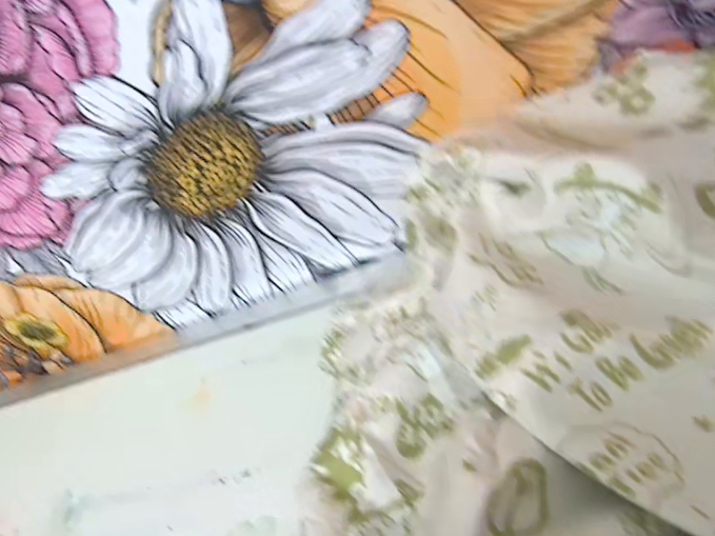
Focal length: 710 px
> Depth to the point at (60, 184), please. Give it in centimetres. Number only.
52.4
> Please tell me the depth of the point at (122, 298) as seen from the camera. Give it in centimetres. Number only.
62.2
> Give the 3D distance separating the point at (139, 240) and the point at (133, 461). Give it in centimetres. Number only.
17.1
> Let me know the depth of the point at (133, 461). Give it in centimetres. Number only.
55.0
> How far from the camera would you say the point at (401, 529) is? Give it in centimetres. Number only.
31.1
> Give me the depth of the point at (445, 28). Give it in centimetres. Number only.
44.1
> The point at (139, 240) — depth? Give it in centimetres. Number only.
56.8
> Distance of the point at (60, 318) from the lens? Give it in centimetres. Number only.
64.5
